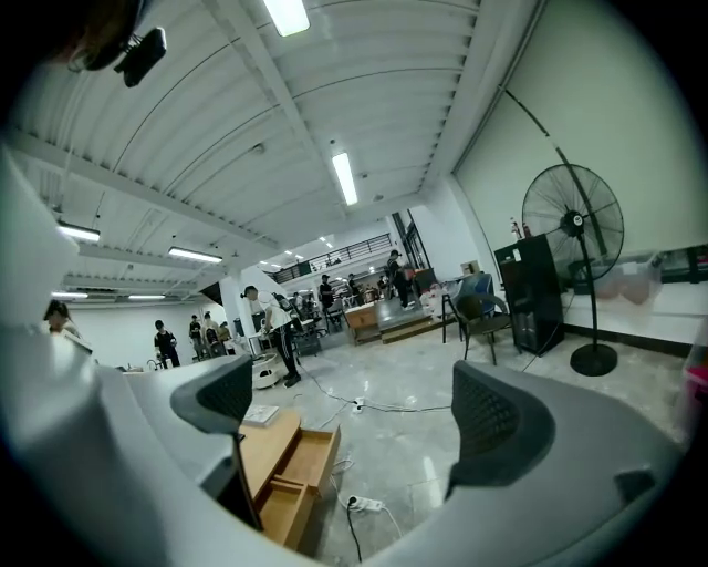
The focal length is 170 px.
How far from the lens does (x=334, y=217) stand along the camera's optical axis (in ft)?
12.31

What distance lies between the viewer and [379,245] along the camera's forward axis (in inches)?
181.63

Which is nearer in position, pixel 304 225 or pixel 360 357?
pixel 360 357

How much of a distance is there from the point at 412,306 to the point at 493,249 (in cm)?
237.2

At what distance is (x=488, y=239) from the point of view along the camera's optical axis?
7.481ft

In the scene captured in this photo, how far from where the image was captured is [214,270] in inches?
153.90

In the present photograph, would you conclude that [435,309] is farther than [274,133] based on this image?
Yes

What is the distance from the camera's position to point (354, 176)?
249.6cm

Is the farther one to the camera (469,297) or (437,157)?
(437,157)

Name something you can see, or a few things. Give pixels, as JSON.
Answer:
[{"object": "wooden bench", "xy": [256, 451]}]

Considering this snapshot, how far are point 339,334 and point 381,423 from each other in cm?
282.4

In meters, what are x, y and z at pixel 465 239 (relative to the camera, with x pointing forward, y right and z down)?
(2.612, 2.041, -0.706)

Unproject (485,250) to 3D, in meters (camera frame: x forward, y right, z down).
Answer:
(2.337, 2.239, -0.475)

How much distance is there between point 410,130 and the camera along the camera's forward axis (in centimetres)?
173.9

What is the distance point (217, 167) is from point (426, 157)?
10.252ft

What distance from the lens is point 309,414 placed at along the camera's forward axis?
1406 mm

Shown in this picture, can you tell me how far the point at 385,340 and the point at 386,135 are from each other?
3.30 m

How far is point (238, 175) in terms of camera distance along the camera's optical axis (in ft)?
5.51
